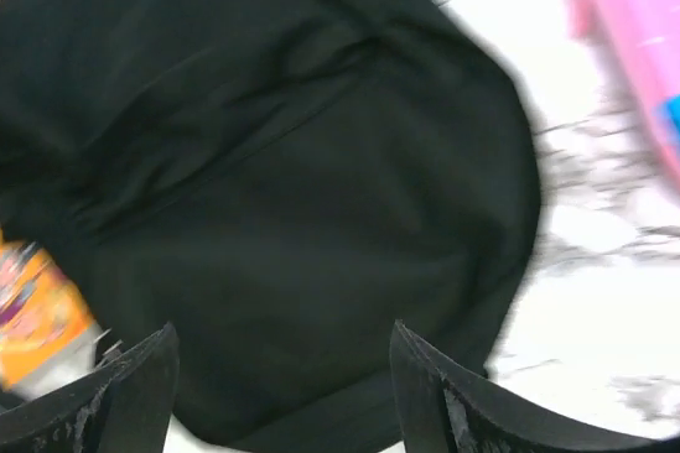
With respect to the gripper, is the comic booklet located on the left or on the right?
left
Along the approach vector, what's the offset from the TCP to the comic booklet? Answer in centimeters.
15.3 cm
